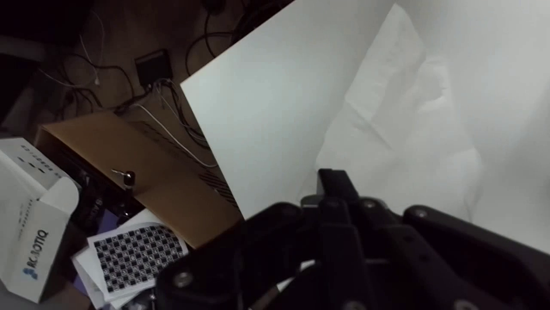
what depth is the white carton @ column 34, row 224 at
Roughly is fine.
1.02 meters
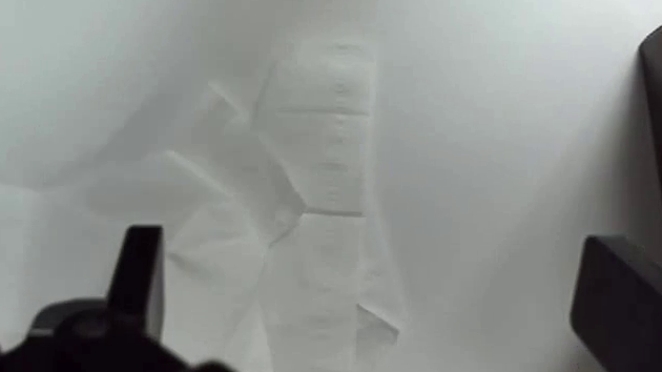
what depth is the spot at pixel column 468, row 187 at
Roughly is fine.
0.46 meters
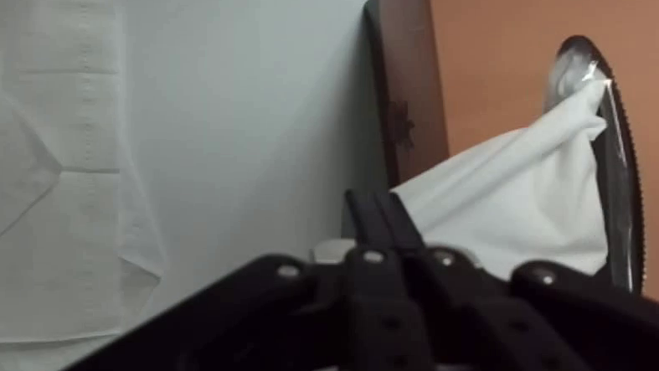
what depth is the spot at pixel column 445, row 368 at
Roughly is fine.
0.10 meters
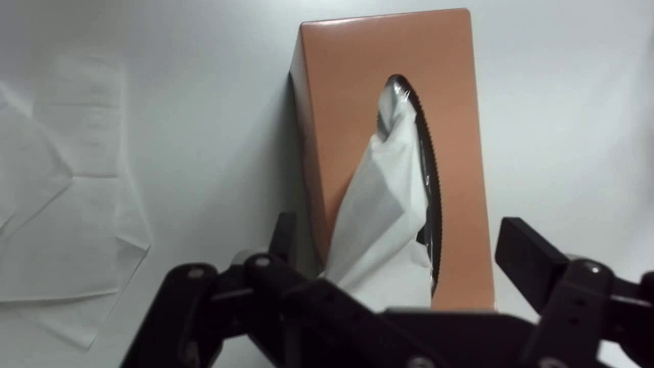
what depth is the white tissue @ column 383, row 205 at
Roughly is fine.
0.22 meters
